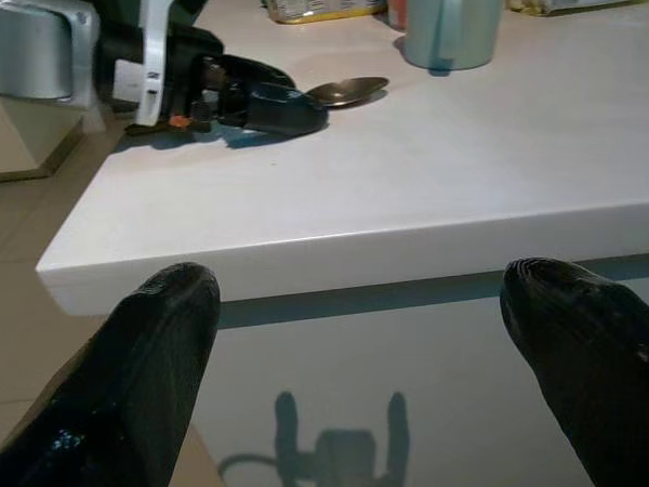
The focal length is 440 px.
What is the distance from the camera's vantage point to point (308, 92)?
0.328m

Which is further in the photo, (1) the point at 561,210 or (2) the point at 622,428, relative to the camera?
(1) the point at 561,210

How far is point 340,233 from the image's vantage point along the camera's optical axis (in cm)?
20.3

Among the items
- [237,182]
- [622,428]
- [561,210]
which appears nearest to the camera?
[622,428]

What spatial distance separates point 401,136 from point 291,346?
0.145 metres

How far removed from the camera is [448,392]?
0.304m

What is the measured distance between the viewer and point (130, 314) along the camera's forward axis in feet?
0.243

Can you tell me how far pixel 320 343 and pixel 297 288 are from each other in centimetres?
5.7

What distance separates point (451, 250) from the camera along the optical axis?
0.209m

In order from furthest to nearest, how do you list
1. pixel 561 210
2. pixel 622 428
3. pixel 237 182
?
pixel 237 182 → pixel 561 210 → pixel 622 428

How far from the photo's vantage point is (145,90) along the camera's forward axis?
24.6 centimetres

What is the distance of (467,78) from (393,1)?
0.176 metres

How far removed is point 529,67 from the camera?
0.350 m

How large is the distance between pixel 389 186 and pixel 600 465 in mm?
172

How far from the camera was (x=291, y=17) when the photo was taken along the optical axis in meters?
0.532

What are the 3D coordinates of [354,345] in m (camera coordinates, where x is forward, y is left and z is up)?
(0.262, -0.018, -0.061)

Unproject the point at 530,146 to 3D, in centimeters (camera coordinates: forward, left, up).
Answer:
(25.1, -11.9, 5.6)

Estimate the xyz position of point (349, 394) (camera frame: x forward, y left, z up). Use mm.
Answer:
(298, -17, -103)

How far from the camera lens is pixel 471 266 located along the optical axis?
21.6 centimetres

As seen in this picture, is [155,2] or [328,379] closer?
[155,2]

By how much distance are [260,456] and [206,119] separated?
10.24 inches

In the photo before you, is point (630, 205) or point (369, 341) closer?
point (630, 205)

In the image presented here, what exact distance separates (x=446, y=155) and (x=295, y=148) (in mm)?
90
